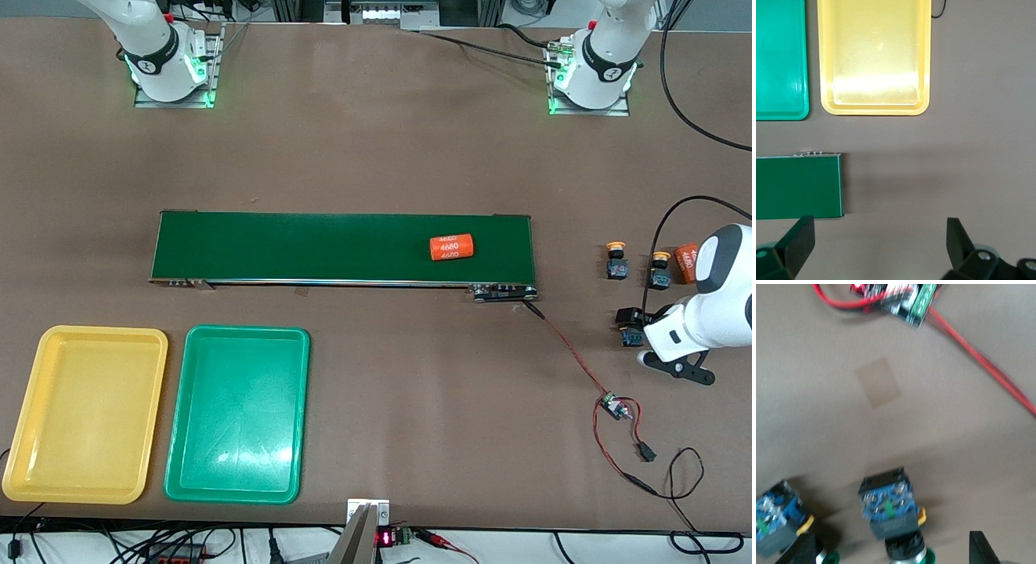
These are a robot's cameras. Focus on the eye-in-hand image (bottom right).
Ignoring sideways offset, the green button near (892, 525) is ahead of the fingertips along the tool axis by 1.9 cm.
